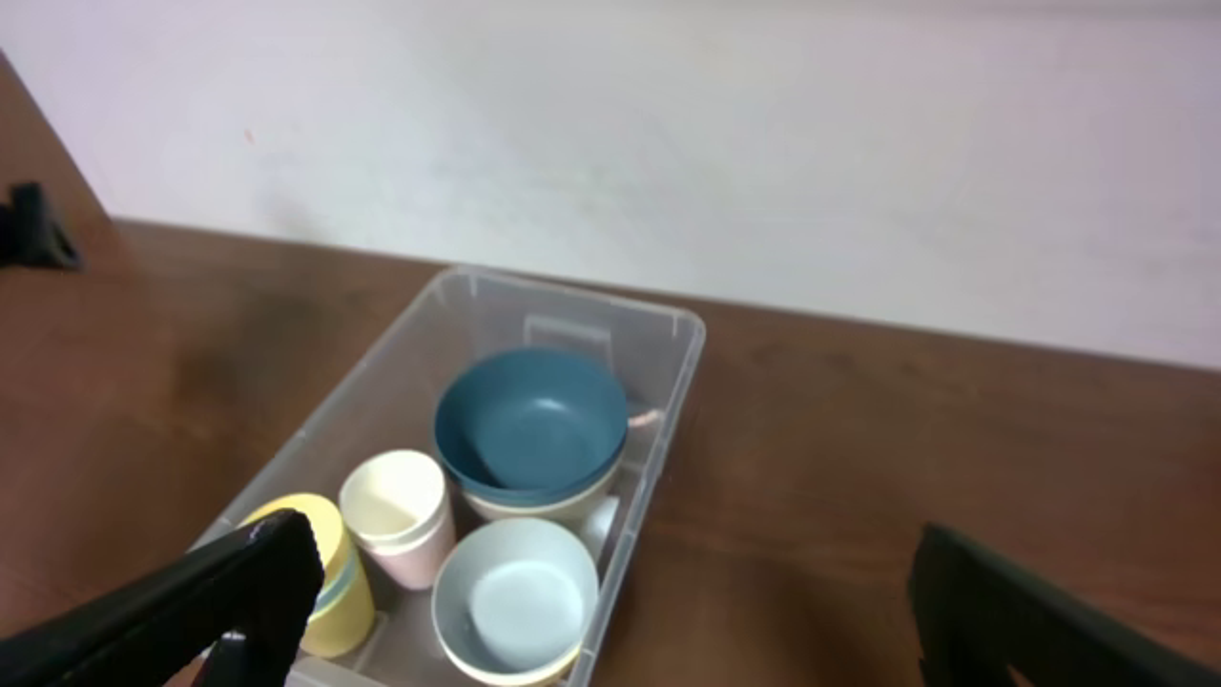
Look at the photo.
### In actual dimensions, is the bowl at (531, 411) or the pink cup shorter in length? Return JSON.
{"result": "pink cup"}

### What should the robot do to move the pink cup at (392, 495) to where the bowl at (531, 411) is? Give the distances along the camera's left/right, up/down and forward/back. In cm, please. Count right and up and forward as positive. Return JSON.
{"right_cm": 9.2, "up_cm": 5.0, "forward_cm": 13.5}

